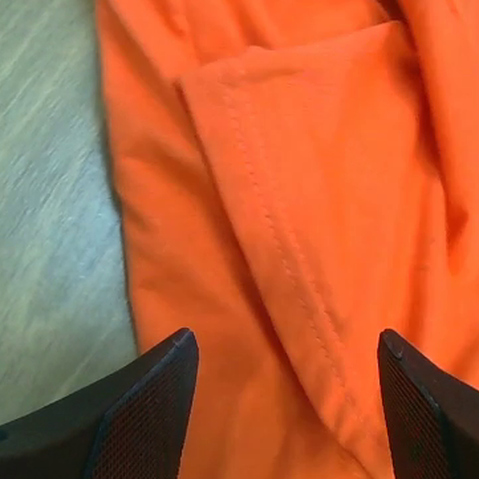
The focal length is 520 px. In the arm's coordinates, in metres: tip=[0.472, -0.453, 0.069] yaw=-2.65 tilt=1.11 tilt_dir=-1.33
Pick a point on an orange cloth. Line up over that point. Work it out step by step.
Orange cloth: at (342, 169)
Where the gripper would land: (242, 344)
Error right in the picture ≈ 0.037 m
Error up in the picture ≈ 0.067 m
Picture right, in the arm's axes = (cos(yaw), sin(yaw)) = (cos(-2.65), sin(-2.65)) = (-0.882, -0.472)
Picture up, in the arm's axes = (-sin(yaw), cos(yaw)) = (0.472, -0.882)
Move = error right × picture right + error up × picture up = 0.037 × (-0.882, -0.472) + 0.067 × (0.472, -0.882) = (-0.001, -0.077) m
Goal = tip + move = (0.472, -0.453) + (-0.001, -0.077) = (0.471, -0.530) m
Length of the move = √((-0.001)² + (-0.077)²) = 0.077 m
Lined up already (within 0.02 m)? 0.077 ≥ 0.02, so no
